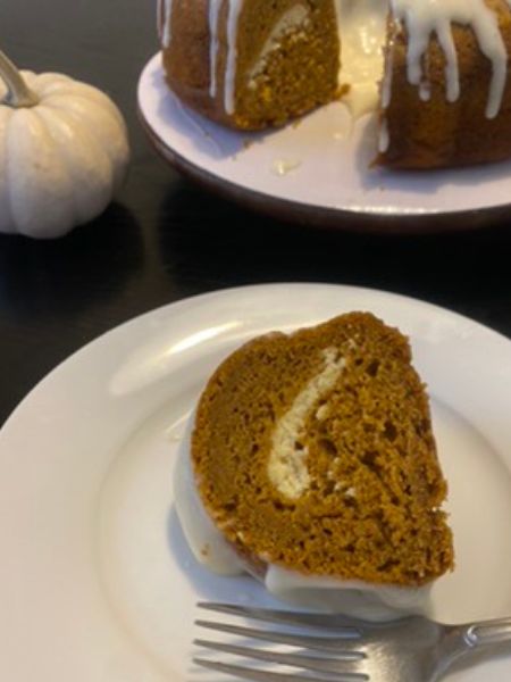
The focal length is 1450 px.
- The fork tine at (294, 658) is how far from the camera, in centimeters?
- 39.7 centimeters.
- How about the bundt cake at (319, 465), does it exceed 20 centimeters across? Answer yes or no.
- No.
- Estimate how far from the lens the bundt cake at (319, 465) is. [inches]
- 16.9 inches.
